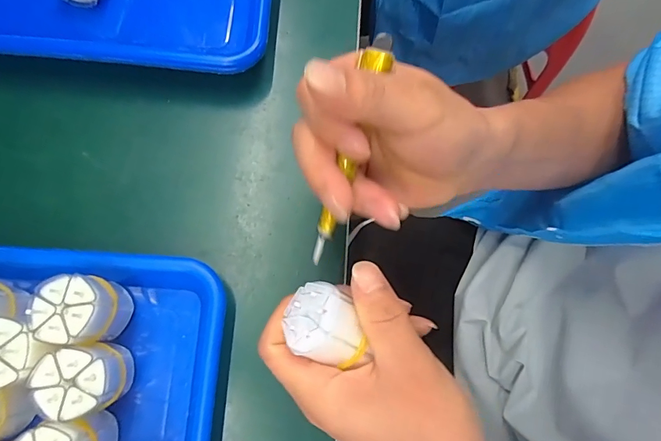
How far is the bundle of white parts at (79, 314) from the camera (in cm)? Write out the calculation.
Edges: (26, 310), (133, 310)
Physical size ≈ 6.8 cm
Size in pixels = 133 − 26 = 107 px
Focal length ≈ 400 px
Depth = focal length × physical size / size in pixels = 400 × 6.8 / 107 = 25.4 cm
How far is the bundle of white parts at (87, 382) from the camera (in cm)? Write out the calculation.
Edges: (31, 395), (133, 361)
Physical size ≈ 6.6 cm
Size in pixels = √((133 − 31)² + (395 − 361)²) = 108 px
Depth = focal length × physical size / size in pixels = 400 × 6.6 / 108 = 24.4 cm
